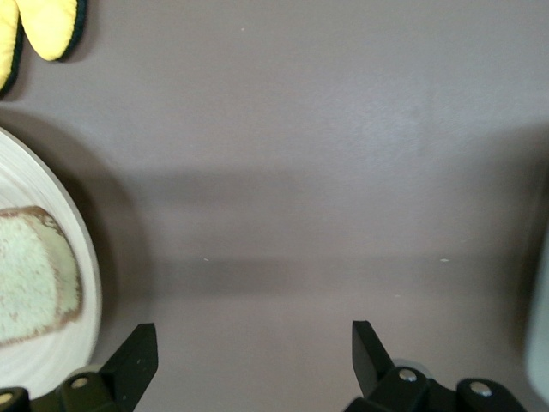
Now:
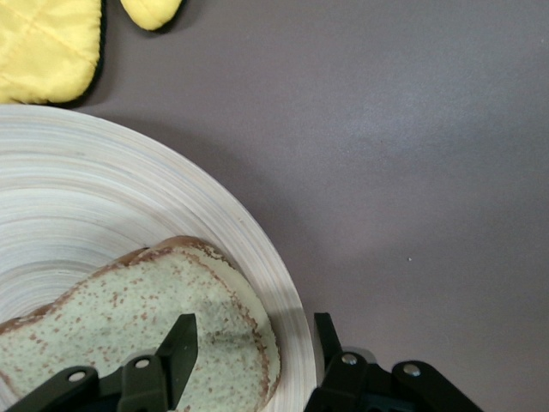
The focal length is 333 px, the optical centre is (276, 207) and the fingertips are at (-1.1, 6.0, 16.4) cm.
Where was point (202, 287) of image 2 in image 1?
[31, 242]
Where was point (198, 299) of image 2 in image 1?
[28, 248]
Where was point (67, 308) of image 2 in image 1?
out of view
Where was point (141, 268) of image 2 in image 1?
[1, 221]
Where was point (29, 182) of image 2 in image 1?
out of view
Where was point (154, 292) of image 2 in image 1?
[6, 238]
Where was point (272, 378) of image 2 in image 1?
[63, 308]
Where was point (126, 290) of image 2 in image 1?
out of view
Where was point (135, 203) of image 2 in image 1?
[11, 178]
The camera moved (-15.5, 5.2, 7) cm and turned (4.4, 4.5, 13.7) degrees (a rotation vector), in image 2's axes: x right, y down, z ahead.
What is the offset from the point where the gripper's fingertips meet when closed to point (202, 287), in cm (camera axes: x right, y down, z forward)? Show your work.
Match in image 1: (31, 242)
Lens distortion: small
Without the rotation = (31, 242) rotated by (-4.4, -4.5, -13.7) degrees = (3, 336)
Parallax in x = 3 − 202 = -199 px
Pixels from centre = 3 − 276 = -273 px
Depth = (focal length × move right − pixels from centre × move ahead) / parallax = (333 × (-15.5) − (-273) × 7) / (-199) = (-5161.5 − (-1911)) / (-199) = -3250.5 / (-199) = 16.3 cm
Right of the camera = (x − centre x) × depth / focal length = (202 − 276) × 16.3 / 333 = -3.6 cm
Down from the camera = (y − centre y) × depth / focal length = (287 − 207) × 16.3 / 333 = 3.9 cm
Offset = (right, down, depth) − fingertips = (-3.6, 3.9, 16.3) − (-1.1, 6.0, 16.4) = (-2.5, -2.1, -0.1) cm
Between the fingers? no
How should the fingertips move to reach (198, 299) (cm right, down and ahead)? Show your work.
Match in image 1: (28, 248)
Lens distortion: small
Without the rotation = (28, 248) rotated by (-4.4, -4.5, -13.7) degrees = (1, 344)
Parallax in x = 1 − 198 = -197 px
Pixels from centre = 1 − 276 = -275 px
Depth = (focal length × move right − pixels from centre × move ahead) / parallax = (333 × (-15.5) − (-275) × 7) / (-197) = (-5161.5 − (-1925)) / (-197) = -3236.5 / (-197) = 16.4 cm
Right of the camera = (x − centre x) × depth / focal length = (198 − 276) × 16.4 / 333 = -3.8 cm
Down from the camera = (y − centre y) × depth / focal length = (299 − 207) × 16.4 / 333 = 4.5 cm
Offset = (right, down, depth) − fingertips = (-3.8, 4.5, 16.4) − (-1.1, 6.0, 16.4) = (-2.7, -1.5, 0.0) cm
Between the fingers? maybe
